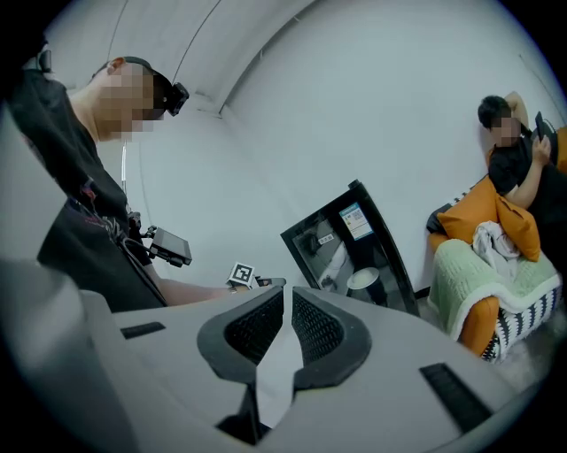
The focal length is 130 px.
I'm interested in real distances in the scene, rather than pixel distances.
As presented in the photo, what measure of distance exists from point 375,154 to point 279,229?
0.870 metres

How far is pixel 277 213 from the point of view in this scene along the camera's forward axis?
114.8 cm

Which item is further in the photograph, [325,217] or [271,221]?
[271,221]

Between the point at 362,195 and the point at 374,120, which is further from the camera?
the point at 374,120

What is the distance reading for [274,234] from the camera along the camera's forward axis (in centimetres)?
101.3

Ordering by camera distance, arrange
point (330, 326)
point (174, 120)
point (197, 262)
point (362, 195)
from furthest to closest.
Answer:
point (174, 120) > point (197, 262) > point (362, 195) > point (330, 326)

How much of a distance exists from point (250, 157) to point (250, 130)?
308mm

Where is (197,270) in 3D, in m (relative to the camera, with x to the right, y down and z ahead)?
(-0.435, 0.250, 0.593)

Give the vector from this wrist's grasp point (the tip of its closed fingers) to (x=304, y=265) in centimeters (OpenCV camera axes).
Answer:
(10.1, 13.6, 44.2)

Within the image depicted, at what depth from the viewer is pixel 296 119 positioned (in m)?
0.937

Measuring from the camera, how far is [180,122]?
3.153 ft

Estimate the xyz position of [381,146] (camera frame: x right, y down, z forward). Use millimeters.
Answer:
(622, -472, 657)

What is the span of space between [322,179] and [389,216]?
20.43 inches

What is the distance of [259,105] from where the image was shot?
110.3 centimetres

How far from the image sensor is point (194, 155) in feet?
2.971

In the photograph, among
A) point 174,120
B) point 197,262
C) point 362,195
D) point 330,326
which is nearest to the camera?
point 330,326

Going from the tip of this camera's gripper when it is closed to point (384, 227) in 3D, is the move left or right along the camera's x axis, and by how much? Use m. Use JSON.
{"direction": "right", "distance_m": 0.310}

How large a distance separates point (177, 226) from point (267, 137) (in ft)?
3.456

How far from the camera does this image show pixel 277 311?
94mm

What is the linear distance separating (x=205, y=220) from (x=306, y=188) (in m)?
0.752

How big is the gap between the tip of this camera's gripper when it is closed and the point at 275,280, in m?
0.344

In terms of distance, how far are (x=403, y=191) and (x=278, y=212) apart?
934 millimetres

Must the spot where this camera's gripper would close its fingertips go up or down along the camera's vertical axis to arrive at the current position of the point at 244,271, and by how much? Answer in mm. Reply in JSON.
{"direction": "down", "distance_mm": 104}

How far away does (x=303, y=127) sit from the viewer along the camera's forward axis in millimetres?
925

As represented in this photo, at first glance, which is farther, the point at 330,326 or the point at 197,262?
the point at 197,262

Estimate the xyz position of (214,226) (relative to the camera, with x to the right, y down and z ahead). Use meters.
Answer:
(-0.414, 0.028, 0.768)

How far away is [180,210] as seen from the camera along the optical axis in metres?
0.673
